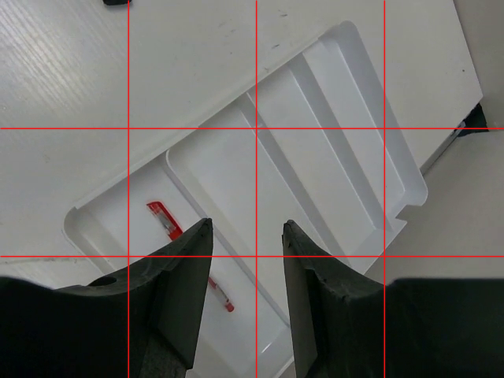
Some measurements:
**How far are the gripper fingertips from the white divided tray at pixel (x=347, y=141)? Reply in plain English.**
Distance from the claw tips to the white divided tray at pixel (x=347, y=141) is estimated at 25.1 centimeters.

